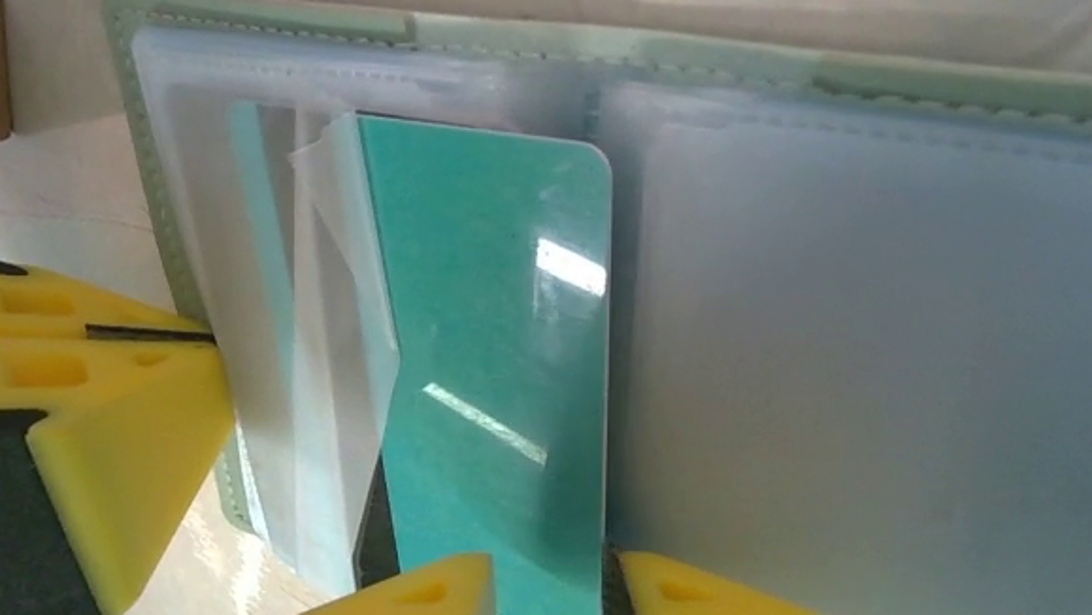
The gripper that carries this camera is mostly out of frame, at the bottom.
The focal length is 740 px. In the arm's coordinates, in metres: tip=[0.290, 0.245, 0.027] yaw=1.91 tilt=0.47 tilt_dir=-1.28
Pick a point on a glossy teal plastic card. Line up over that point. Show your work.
Glossy teal plastic card: at (491, 348)
Where the gripper would land: (574, 556)
Gap right in the picture ≈ -0.012 m
Gap up in the picture ≈ 0.030 m
Picture right, in the arm's axes = (cos(yaw), sin(yaw)) = (cos(1.91), sin(1.91)) = (-0.333, 0.943)
Picture up, in the arm's axes = (-sin(yaw), cos(yaw)) = (-0.943, -0.333)
Move = gap right · picture right + gap up · picture up = -0.012 · (-0.333, 0.943) + 0.030 · (-0.943, -0.333) = (-0.024, -0.021) m
Target = tip + move = (0.290, 0.245) + (-0.024, -0.021) = (0.266, 0.224) m
Length of the move = √((-0.024)² + (-0.021)²) = 0.032 m
Lined up to begin with (within 0.02 m)? 0.032 ≥ 0.02, so no
